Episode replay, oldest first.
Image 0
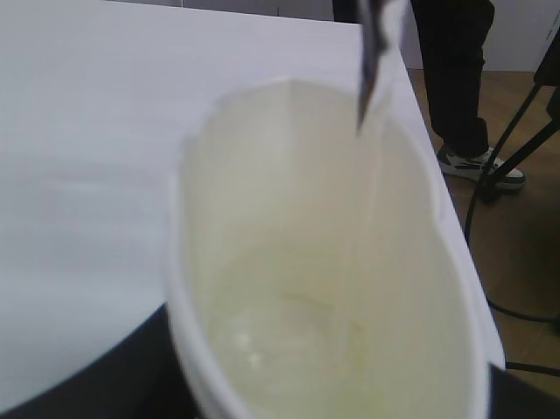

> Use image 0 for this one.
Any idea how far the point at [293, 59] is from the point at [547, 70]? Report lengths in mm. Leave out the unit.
656
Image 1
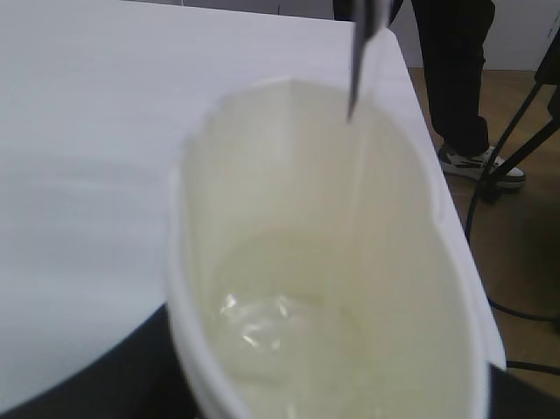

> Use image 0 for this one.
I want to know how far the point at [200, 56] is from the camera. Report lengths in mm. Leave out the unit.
391
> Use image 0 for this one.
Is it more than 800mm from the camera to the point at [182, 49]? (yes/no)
No.
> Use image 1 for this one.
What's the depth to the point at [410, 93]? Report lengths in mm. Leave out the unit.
364
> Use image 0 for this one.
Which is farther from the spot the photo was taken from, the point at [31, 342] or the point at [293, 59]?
point at [293, 59]
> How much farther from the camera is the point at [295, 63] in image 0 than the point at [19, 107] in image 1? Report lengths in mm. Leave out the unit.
80
